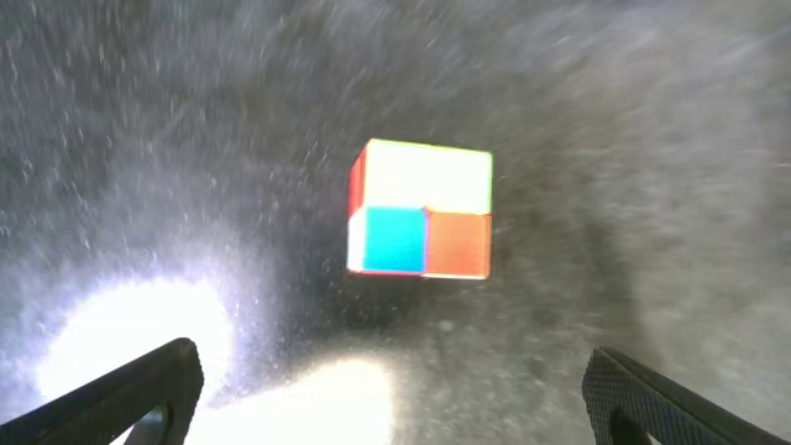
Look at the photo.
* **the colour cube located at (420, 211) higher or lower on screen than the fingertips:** higher
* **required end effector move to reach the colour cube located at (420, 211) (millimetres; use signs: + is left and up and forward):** (-9, 5, 66)
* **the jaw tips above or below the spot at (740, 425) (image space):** above
